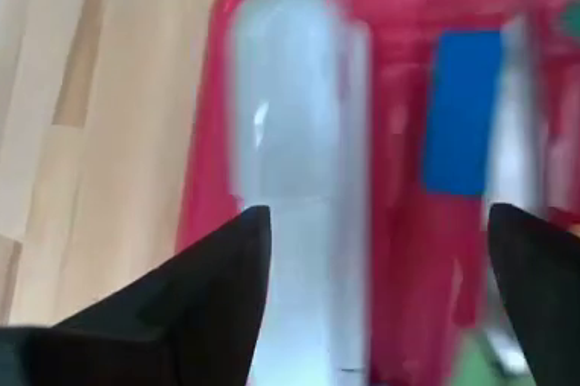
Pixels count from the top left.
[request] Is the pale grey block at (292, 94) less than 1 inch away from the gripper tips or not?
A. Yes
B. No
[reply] B
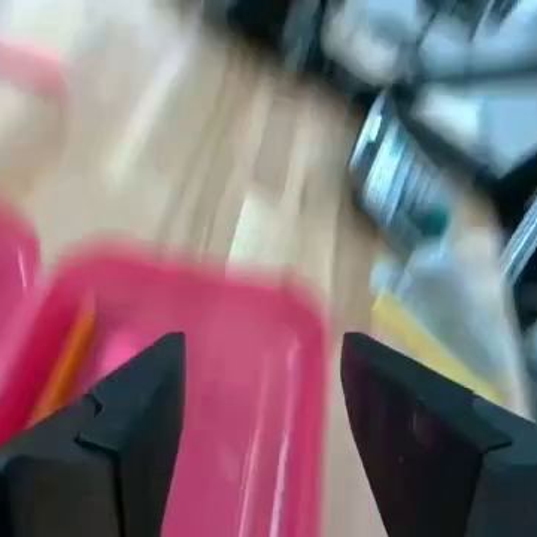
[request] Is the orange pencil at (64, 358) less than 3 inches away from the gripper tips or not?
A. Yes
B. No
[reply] B
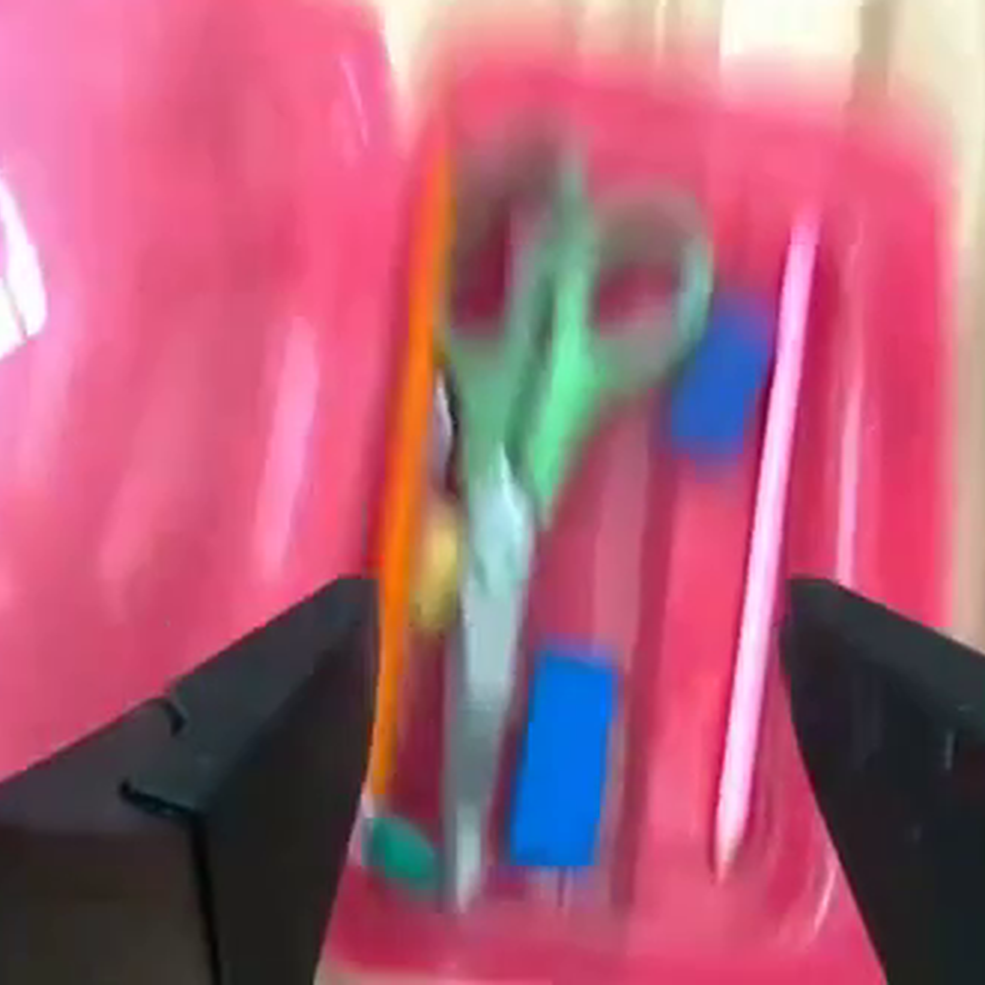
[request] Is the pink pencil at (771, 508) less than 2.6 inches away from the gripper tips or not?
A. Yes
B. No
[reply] B
